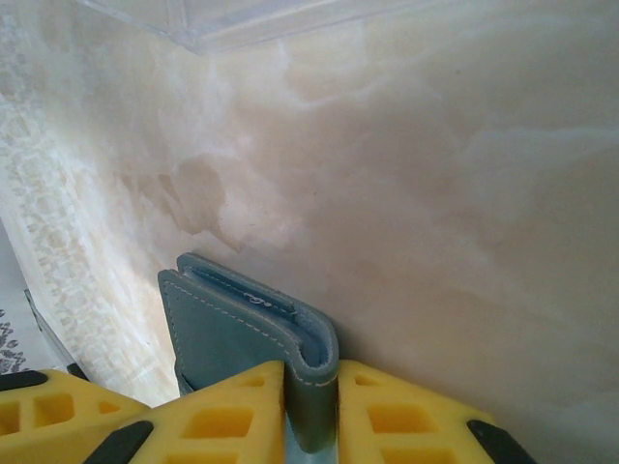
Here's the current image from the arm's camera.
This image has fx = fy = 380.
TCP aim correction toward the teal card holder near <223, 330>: Left 24 millimetres; up 4 millimetres.
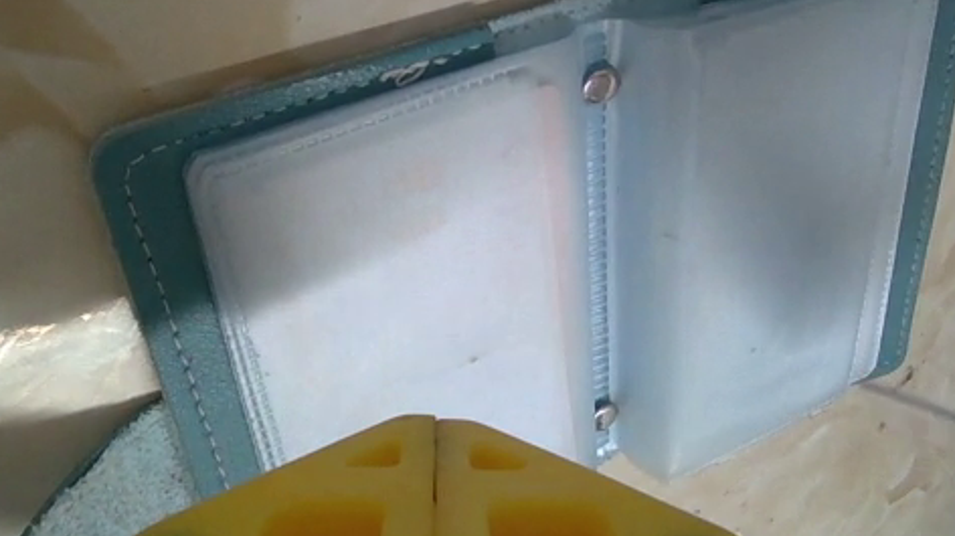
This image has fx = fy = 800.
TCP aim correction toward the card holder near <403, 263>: Left 5 millimetres; up 8 millimetres.
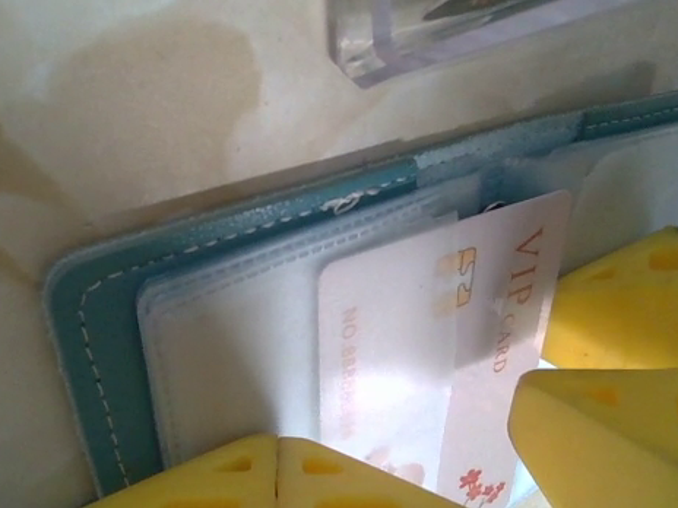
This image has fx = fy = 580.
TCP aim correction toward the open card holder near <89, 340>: Left 23 millimetres; up 32 millimetres.
